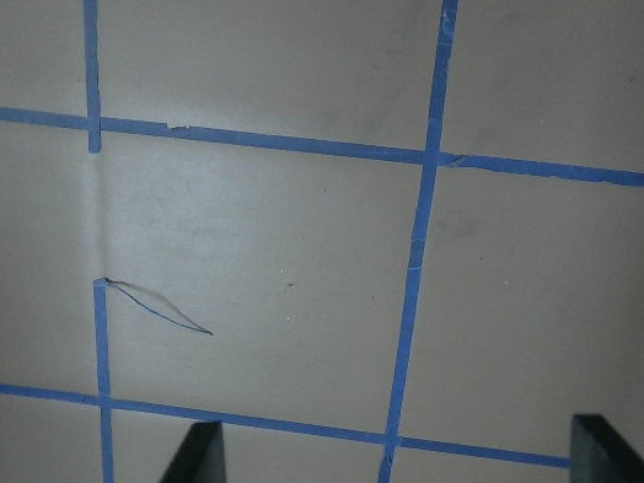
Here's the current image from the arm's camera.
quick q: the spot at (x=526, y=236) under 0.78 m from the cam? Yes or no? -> yes
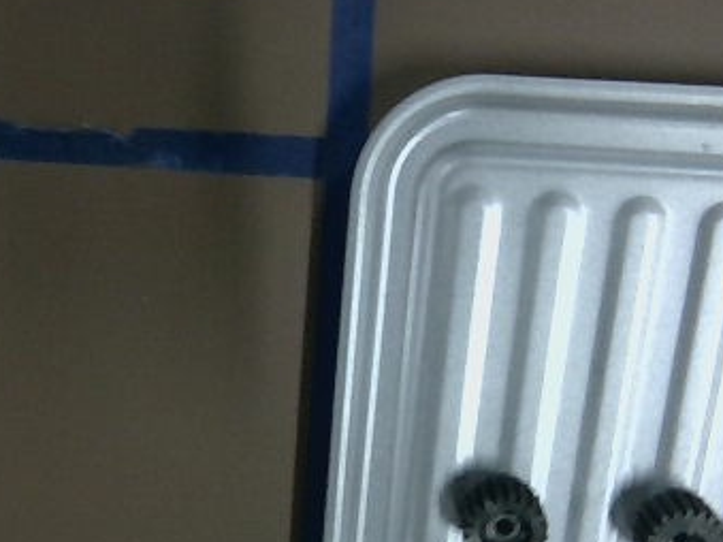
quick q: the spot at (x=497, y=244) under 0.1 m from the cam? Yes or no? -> no
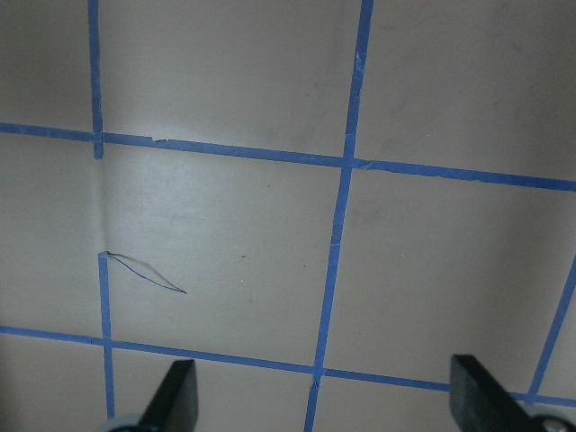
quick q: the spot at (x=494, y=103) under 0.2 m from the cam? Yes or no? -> no
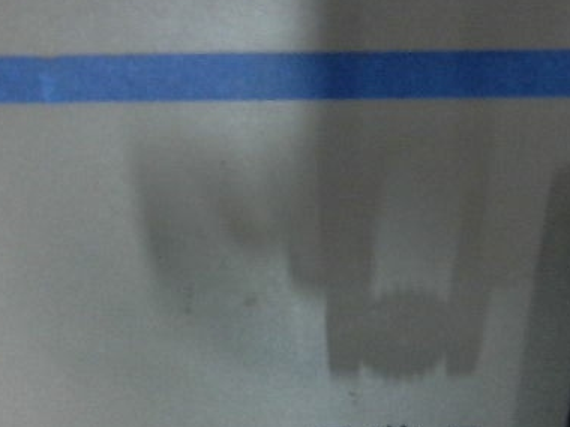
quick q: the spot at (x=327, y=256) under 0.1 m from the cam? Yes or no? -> no
